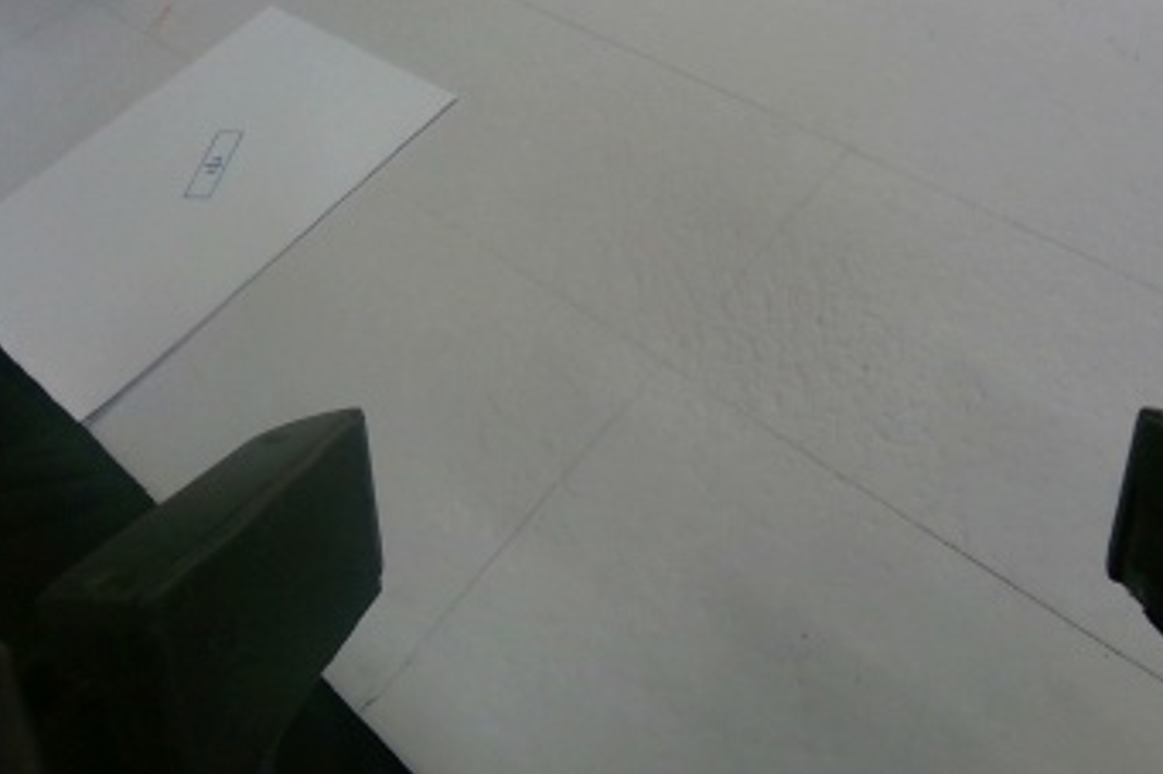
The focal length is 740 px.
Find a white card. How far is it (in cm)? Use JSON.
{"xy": [172, 199], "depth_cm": 24.1}
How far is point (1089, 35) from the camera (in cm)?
24.1
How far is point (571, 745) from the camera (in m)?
0.155
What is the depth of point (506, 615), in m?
0.169
